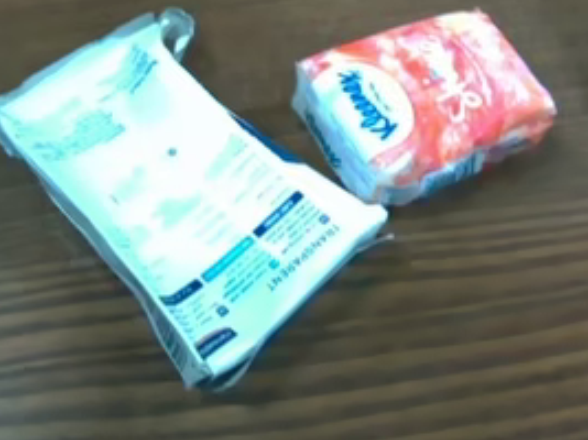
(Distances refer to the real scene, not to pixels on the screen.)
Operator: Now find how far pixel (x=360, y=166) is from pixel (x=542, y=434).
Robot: The distance is about 9.6 cm.
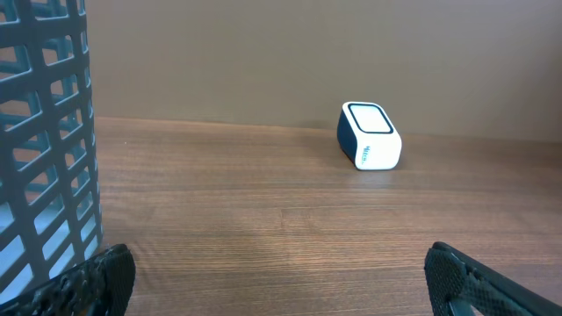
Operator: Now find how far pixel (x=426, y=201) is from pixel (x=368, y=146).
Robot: The distance is about 12.7 cm.
